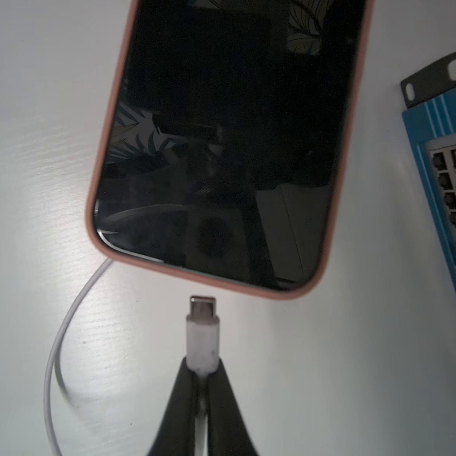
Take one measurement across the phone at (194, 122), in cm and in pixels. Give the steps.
Real span ~ 7.3 cm
Endpoints: (109, 107), (345, 151)
Span in the image = sqrt((345 - 109)**2 + (151 - 107)**2) = 240 px
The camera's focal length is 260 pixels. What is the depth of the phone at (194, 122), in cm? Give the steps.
Depth = focal length * real span / span in the image = 260 * 7.3 / 240 = 7.9 cm
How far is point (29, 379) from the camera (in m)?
0.19
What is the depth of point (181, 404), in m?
0.07
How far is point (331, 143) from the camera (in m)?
0.08
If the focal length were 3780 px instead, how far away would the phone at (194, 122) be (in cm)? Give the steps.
Depth = focal length * real span / span in the image = 3780 * 7.3 / 240 = 115.0 cm
